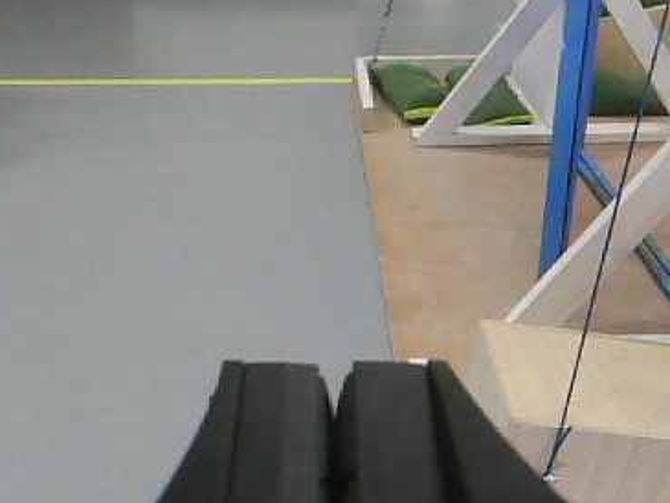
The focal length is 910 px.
### Depth order question: does the spot at pixel (445, 452) come after the spot at pixel (145, 212) going away from the camera?
no

### Between the spot at pixel (502, 413) and the spot at pixel (125, 61), which is nearer the lens?
the spot at pixel (502, 413)

### Seen from the camera, which is farther off, the spot at pixel (76, 500) or the spot at pixel (386, 421)?
The spot at pixel (76, 500).

### Estimate the distance from the camera to the spot at pixel (415, 458). Measure in centimeters.
Looks like 9.8 cm.

